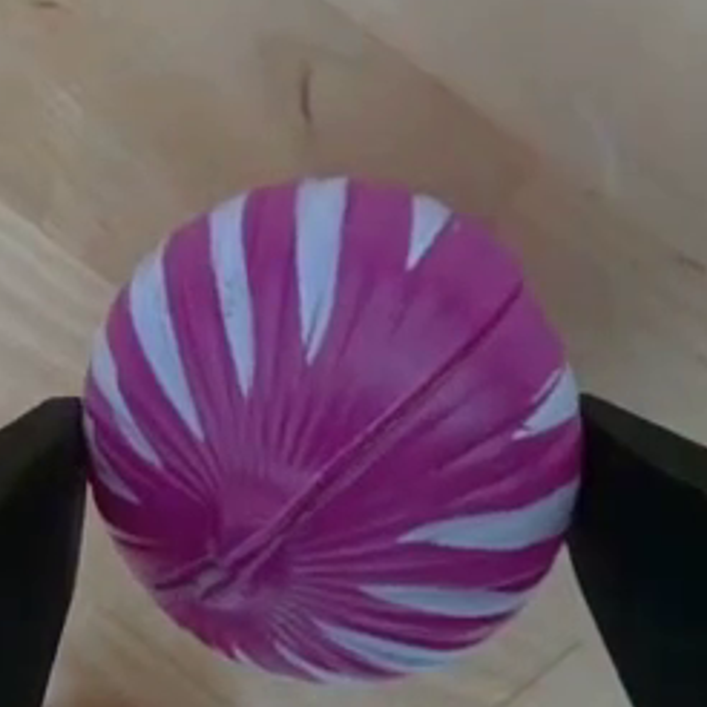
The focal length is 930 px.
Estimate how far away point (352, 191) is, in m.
0.098
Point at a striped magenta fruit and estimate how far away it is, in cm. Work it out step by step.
Pixel: (331, 429)
Endpoints: (212, 211), (453, 656)
Size in the image = sqrt((453 - 212)^2 + (656 - 211)^2) = 506 px
Physical size ≈ 5.2 cm
Depth = focal length * physical size / size in the image = 930 * 5.2 / 506 = 9.6 cm
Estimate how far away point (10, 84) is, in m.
0.127
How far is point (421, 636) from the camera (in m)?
0.092
